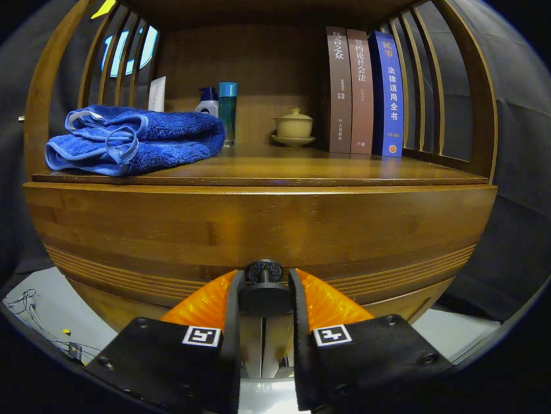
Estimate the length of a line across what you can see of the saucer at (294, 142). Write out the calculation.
True span ≈ 6.6 cm
Edge pixels: (274, 140), (310, 142)
Span in the image = sqrt((310 - 274)^2 + (142 - 140)^2) = 36 px
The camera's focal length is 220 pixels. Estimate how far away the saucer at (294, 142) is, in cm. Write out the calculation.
Depth = focal length * true span / span in the image = 220 * 6.6 / 36 = 40.3 cm
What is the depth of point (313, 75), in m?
0.435
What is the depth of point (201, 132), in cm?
23.8
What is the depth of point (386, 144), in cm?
30.8
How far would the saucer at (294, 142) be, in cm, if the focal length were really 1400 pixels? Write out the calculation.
Depth = focal length * true span / span in the image = 1400 * 6.6 / 36 = 256.7 cm
